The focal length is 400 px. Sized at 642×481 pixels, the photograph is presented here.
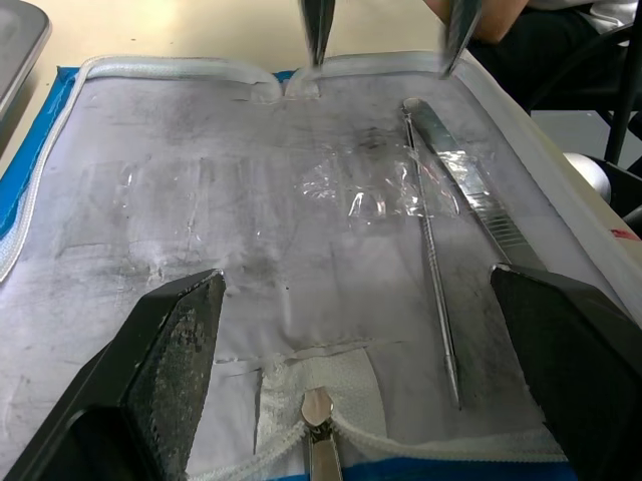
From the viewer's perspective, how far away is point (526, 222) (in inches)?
5.07

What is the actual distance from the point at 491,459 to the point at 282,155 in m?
0.118

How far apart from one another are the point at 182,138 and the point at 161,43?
107mm

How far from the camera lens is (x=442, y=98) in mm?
180

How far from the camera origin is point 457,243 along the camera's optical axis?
4.89 inches

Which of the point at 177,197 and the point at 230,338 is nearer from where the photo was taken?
the point at 230,338

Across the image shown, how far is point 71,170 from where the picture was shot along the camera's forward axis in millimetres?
148

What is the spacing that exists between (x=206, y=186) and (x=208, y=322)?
0.073 metres

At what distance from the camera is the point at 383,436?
0.089 meters

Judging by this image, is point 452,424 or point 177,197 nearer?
point 452,424

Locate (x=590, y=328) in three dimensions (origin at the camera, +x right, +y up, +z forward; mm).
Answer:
(43, -14, 64)

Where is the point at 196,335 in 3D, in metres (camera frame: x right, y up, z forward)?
(-0.025, -0.018, 0.078)

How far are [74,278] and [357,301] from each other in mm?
85

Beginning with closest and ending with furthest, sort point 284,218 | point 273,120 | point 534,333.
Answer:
1. point 534,333
2. point 284,218
3. point 273,120

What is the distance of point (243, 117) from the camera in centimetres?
17.2

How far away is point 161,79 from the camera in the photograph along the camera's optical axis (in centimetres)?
19.2

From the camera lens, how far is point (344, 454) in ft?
0.289

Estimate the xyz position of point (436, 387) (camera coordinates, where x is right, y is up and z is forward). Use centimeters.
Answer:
(2.8, -3.5, 9.6)

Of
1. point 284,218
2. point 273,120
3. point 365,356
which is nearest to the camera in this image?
point 365,356

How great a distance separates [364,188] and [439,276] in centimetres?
4.3

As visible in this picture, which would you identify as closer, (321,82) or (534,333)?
(534,333)

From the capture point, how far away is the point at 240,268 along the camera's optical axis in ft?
0.399

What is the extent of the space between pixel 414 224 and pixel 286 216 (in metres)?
0.043
